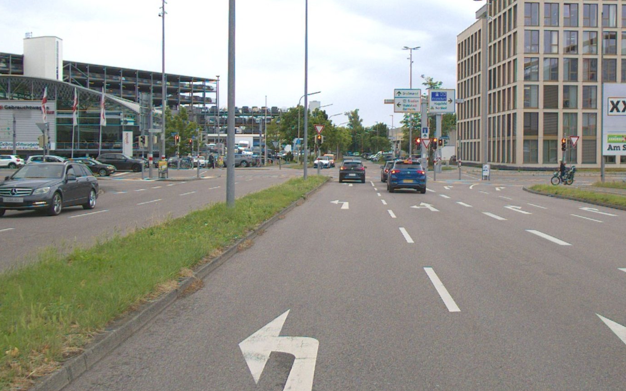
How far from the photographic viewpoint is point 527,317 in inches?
281

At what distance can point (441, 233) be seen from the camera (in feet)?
50.5

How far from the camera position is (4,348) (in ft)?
16.9

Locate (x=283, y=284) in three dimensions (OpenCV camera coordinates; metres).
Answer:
(-0.35, 1.02, 9.03)

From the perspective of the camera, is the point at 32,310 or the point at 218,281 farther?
the point at 218,281

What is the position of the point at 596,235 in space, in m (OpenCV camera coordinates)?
(5.98, 0.82, 15.14)

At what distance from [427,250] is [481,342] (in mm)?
6189

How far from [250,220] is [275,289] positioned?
6.22m

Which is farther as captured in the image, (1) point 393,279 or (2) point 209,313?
(1) point 393,279

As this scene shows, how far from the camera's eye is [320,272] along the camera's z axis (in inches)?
393

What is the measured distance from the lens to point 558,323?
22.6 ft

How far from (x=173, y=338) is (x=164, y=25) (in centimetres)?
5337

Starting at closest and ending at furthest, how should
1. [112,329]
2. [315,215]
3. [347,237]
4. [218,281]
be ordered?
[112,329] < [218,281] < [347,237] < [315,215]

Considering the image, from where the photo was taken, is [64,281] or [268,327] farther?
[64,281]

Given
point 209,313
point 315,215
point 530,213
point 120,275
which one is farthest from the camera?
point 530,213

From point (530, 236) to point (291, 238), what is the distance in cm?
494

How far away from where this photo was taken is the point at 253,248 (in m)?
12.4

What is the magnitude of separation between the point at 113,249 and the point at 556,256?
22.5ft

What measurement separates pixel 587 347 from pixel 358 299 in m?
2.73

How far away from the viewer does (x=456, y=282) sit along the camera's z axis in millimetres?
9268

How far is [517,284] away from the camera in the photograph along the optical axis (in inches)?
360

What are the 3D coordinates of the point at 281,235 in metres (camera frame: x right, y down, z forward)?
(-0.61, 0.75, 14.34)

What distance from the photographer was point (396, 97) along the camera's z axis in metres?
56.1
